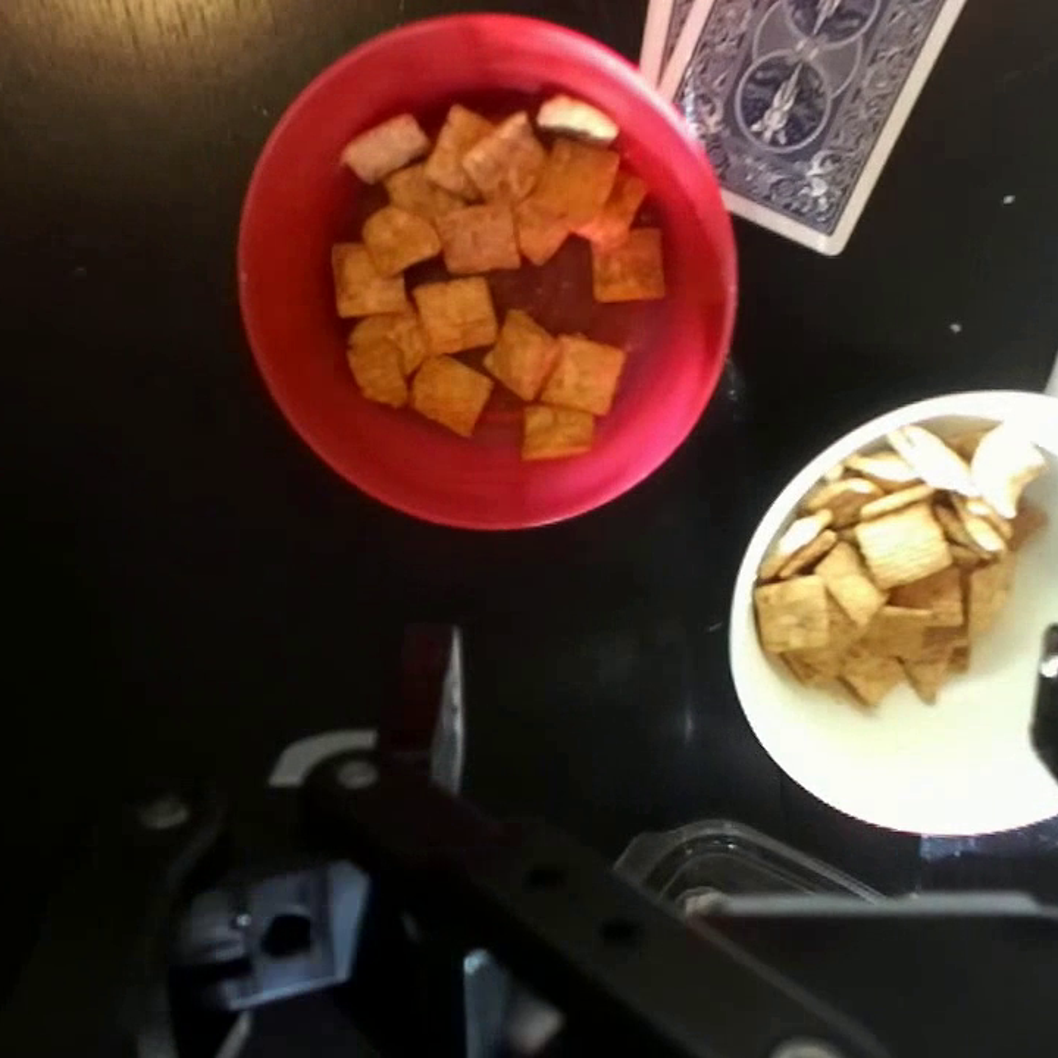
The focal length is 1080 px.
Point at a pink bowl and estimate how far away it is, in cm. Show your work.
Location: (482, 60)
Opposite edges: (310, 84), (662, 461)
Span in the image = sqrt((662 - 310)**2 + (461 - 84)**2) = 516 px
Actual span ~ 12.1 cm
Depth = focal length * actual span / span in the image = 1080 * 12.1 / 516 = 25.3 cm
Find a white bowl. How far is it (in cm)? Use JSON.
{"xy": [927, 769], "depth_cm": 28.9}
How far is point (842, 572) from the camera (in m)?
0.278
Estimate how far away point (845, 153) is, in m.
0.286
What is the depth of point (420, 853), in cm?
9.7
